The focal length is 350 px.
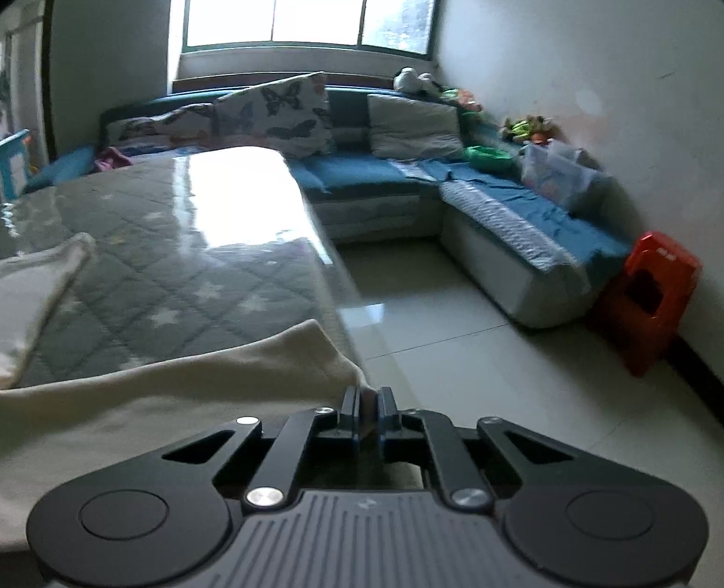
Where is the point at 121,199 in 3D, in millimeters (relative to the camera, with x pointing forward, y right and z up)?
(368, -319, 130)

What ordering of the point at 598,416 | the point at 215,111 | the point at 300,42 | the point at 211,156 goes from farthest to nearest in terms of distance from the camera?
the point at 300,42 → the point at 215,111 → the point at 598,416 → the point at 211,156

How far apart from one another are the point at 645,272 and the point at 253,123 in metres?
1.887

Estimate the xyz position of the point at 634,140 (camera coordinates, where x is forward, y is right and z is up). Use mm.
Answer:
(1109, 1240, 735)

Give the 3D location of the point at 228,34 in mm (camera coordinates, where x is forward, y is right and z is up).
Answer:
(1831, -966, 1876)

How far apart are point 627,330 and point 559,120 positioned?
46.24 inches

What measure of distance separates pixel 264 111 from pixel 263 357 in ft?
5.669

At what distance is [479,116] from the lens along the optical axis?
1930mm

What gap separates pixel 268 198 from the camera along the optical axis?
38.0 cm

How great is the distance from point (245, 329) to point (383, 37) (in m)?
2.880

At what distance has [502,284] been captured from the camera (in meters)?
1.248

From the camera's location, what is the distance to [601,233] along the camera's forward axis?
1.212 meters

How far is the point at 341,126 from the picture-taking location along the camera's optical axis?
179.3cm

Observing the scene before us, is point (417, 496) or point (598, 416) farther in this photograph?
point (598, 416)

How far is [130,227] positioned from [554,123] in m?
2.001

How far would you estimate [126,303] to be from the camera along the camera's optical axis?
0.216 m

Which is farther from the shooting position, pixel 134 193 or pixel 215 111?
pixel 215 111

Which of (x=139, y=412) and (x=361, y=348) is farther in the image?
(x=361, y=348)

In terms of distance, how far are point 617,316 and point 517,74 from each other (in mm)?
1553

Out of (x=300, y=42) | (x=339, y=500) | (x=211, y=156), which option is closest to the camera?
(x=339, y=500)

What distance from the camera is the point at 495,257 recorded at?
125.6 centimetres

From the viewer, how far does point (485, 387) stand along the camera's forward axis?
39.85 inches

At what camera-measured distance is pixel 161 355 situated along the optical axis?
183 mm
